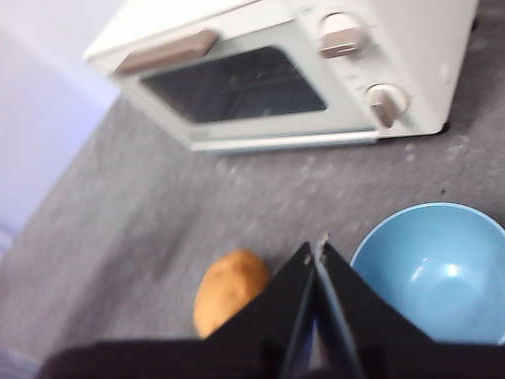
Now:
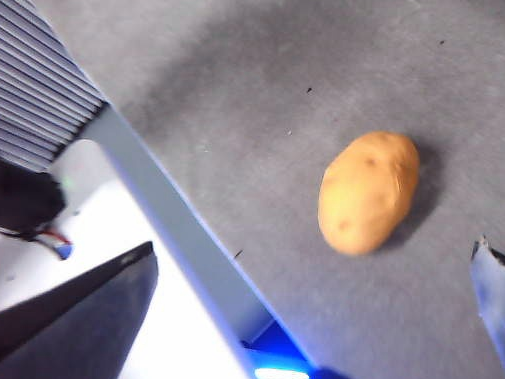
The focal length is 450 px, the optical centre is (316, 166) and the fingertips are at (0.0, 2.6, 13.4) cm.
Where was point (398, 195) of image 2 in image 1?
[245, 285]
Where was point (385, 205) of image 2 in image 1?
[237, 296]
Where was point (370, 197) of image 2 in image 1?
[224, 295]
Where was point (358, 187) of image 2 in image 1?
[214, 292]
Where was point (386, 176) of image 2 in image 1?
[231, 275]
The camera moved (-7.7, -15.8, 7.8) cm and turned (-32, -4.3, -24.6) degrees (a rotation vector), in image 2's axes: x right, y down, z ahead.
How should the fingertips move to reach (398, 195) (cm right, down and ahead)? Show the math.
In image 1: (245, 285)
Lens distortion: small
Corrected for the turn = (245, 285) rotated by (32, 4.3, 24.6) degrees = (289, 0)
Parallax in y = 0 - 195 = -195 px
Pixels from centre = 0 - 166 = -166 px
Depth = (focal length · move down - pixels from centre · move ahead) / parallax = (450 · (-15.8) - (-166) · 7.8) / (-195) = (-7110 - (-1294.8)) / (-195) = -5815.2 / (-195) = 29.8 cm
Right of the camera = (x - centre x) · depth / focal length = (398 - 316) · 29.8 / 450 = 5.4 cm
Down from the camera = (y - centre y) · depth / focal length = (195 - 166) · 29.8 / 450 = 1.9 cm
Offset = (right, down, depth) - fingertips = (5.4, 1.9, 29.8) - (0.0, 2.6, 13.4) = (5.4, -0.7, 16.4) cm
Would the fingertips close on that exact spot? no
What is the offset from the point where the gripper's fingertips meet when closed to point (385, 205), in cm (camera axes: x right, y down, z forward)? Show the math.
In image 1: (237, 296)
Lens distortion: small
Corrected for the turn = (237, 296) rotated by (32, 4.3, 24.6) degrees = (278, 7)
Parallax in y = 7 - 205 = -198 px
Pixels from centre = 7 - 166 = -159 px
Depth = (focal length · move down - pixels from centre · move ahead) / parallax = (450 · (-15.8) - (-159) · 7.8) / (-198) = (-7110 - (-1240.2)) / (-198) = -5869.8 / (-198) = 29.6 cm
Right of the camera = (x - centre x) · depth / focal length = (385 - 316) · 29.6 / 450 = 4.5 cm
Down from the camera = (y - centre y) · depth / focal length = (205 - 166) · 29.6 / 450 = 2.6 cm
Offset = (right, down, depth) - fingertips = (4.5, 2.6, 29.6) - (0.0, 2.6, 13.4) = (4.5, 0.0, 16.2) cm
Would the fingertips close on that exact spot? no
